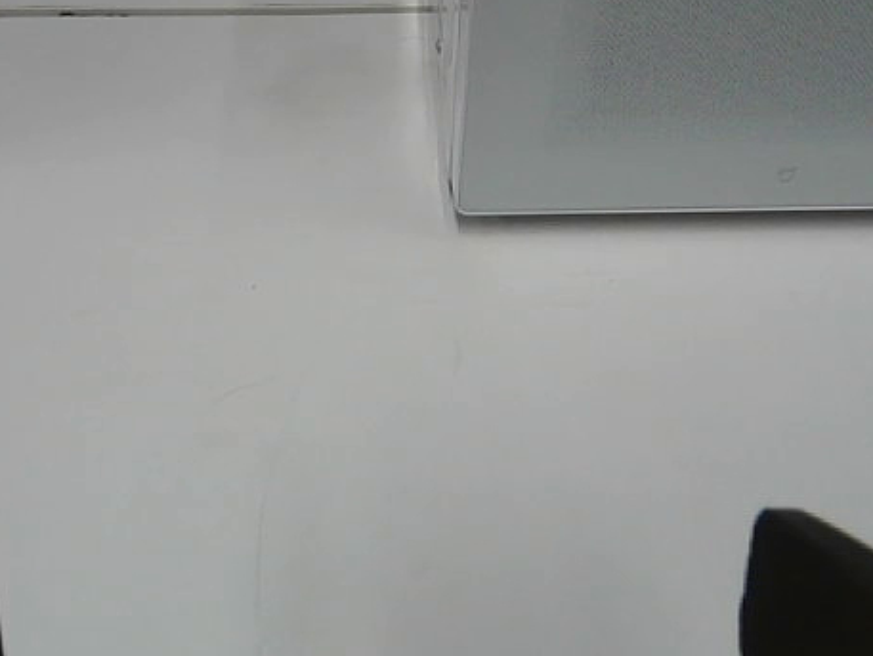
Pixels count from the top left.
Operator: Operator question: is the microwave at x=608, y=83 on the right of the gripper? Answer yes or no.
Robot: Yes
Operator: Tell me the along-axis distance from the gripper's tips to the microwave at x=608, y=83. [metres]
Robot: Around 0.39 m
